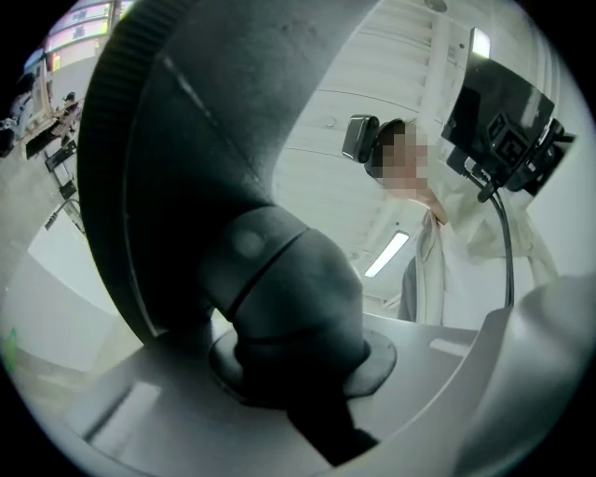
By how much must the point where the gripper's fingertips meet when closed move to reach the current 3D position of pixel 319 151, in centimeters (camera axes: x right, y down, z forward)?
(27.7, -111.5, 148.2)

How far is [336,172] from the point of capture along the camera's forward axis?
1704 millimetres

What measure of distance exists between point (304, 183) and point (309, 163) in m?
0.316

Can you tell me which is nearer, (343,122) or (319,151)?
(343,122)

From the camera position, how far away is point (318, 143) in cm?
152.4

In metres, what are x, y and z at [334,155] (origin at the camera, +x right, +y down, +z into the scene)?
(0.462, -0.996, 1.557)

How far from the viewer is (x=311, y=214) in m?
2.317

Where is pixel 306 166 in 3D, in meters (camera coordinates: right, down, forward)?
(0.133, -0.951, 1.792)

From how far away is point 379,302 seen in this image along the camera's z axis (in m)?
3.170

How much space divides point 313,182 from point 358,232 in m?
1.085

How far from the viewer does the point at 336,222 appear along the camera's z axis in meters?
2.222

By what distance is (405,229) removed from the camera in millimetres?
1783

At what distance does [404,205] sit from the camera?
1.586 meters

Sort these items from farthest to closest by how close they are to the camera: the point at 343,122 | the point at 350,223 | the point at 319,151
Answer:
the point at 350,223
the point at 319,151
the point at 343,122

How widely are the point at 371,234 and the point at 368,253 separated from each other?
0.436 meters

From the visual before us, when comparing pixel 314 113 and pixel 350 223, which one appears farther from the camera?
pixel 350 223

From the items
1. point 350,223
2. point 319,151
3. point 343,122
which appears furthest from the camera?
point 350,223

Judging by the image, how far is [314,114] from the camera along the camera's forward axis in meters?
1.311

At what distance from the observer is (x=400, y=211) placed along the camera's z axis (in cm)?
164.4

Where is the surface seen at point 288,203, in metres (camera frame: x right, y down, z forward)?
(-0.149, -0.554, 2.333)

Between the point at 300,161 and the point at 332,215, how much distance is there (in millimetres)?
946

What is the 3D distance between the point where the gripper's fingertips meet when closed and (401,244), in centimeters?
223.3

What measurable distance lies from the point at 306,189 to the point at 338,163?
605 mm

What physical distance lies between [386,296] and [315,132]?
377.6 centimetres
